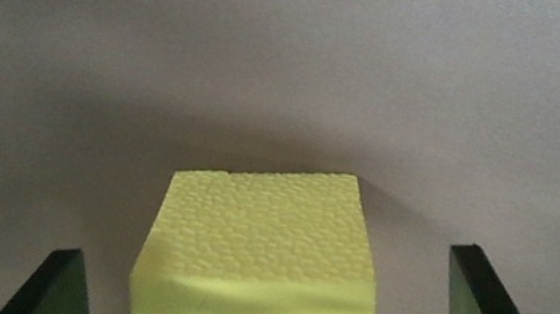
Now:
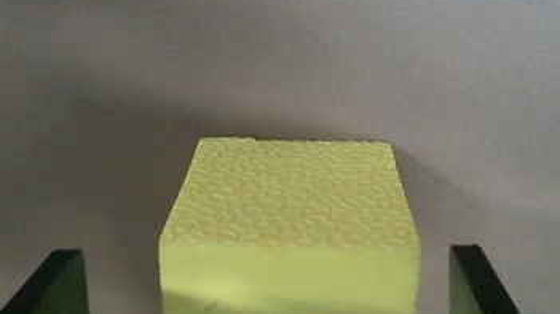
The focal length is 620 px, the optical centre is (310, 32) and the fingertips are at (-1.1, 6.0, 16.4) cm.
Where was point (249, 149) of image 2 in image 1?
[221, 182]
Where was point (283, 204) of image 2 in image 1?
[249, 239]
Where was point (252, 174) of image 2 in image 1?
[222, 208]
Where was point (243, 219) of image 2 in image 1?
[210, 253]
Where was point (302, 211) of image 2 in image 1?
[266, 245]
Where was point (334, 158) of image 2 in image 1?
[301, 191]
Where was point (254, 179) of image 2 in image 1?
[224, 213]
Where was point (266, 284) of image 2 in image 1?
[230, 313]
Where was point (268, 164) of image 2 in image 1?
[238, 198]
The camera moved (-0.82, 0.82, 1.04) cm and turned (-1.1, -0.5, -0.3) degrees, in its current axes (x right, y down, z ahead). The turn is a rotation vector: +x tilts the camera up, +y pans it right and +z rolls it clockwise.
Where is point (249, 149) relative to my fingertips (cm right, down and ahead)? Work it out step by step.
Match in image 1: (221, 182)
Lens distortion: small
Without the rotation = (221, 182) rotated by (1.1, 0.5, 0.3) degrees = (226, 169)
Disparity in x = 226 - 249 = -23 px
Pixels from centre = 226 - 310 = -84 px
Depth = (focal length × move right - pixels from centre × move ahead) / disparity = (620 × (-0.82) - (-84) × 1.04) / (-23) = (-508.4 - (-87.36)) / (-23) = -421.04 / (-23) = 18.3 cm
Right of the camera = (x - centre x) × depth / focal length = (249 - 310) × 18.3 / 620 = -1.8 cm
Down from the camera = (y - centre y) × depth / focal length = (149 - 32) × 18.3 / 620 = 3.5 cm
Offset = (right, down, depth) - fingertips = (-1.8, 3.5, 18.3) - (-1.1, 6.0, 16.4) = (-0.7, -2.5, 1.9) cm
If I closed now, would that point be between the fingertips? no
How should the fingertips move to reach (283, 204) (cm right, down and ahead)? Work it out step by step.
Match in image 1: (249, 239)
Lens distortion: small
Without the rotation = (249, 239) rotated by (1.1, 0.5, 0.3) degrees = (254, 225)
Disparity in x = 254 - 283 = -29 px
Pixels from centre = 254 - 310 = -56 px
Depth = (focal length × move right - pixels from centre × move ahead) / disparity = (620 × (-0.82) - (-56) × 1.04) / (-29) = (-508.4 - (-58.24)) / (-29) = -450.16 / (-29) = 15.5 cm
Right of the camera = (x - centre x) × depth / focal length = (283 - 310) × 15.5 / 620 = -0.7 cm
Down from the camera = (y - centre y) × depth / focal length = (204 - 32) × 15.5 / 620 = 4.3 cm
Offset = (right, down, depth) - fingertips = (-0.7, 4.3, 15.5) - (-1.1, 6.0, 16.4) = (0.4, -1.7, -0.9) cm
If I closed now, would that point be between the fingertips? maybe
